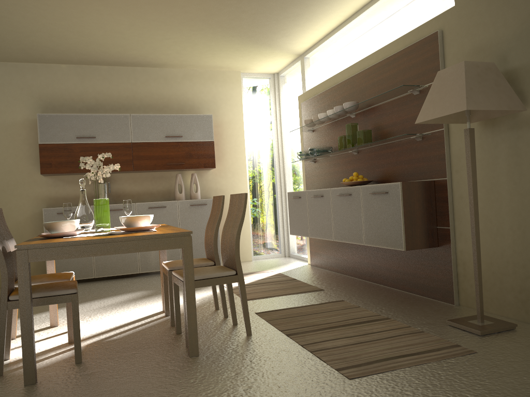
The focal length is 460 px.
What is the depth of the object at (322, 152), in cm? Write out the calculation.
Edge pixels: (308, 153), (332, 150)
Physical size ≈ 28.6 cm
Size in pixels = √((332 − 308)² + (153 − 150)²) = 24 px
Depth = focal length × physical size ÷ size in pixels = 460 × 28.6 ÷ 24 = 548.2 cm
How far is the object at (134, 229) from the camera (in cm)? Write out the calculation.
Edge pixels: (115, 228), (161, 225)
Physical size ≈ 32.5 cm
Size in pixels = √((161 − 115)² + (228 − 225)²) = 46 px
Depth = focal length × physical size ÷ size in pixels = 460 × 32.5 ÷ 46 = 325.0 cm
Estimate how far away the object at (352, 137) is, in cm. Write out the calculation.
Edge pixels: (351, 122), (351, 147)
Physical size ≈ 25.5 cm
Size in pixels = 147 − 122 = 25 px
Depth = focal length × physical size ÷ size in pixels = 460 × 25.5 ÷ 25 = 469.2 cm
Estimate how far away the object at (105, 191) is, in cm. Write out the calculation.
Edge pixels: (104, 182), (104, 198)
Physical size ≈ 22.5 cm
Size in pixels = 198 − 182 = 16 px
Depth = focal length × physical size ÷ size in pixels = 460 × 22.5 ÷ 16 = 646.9 cm
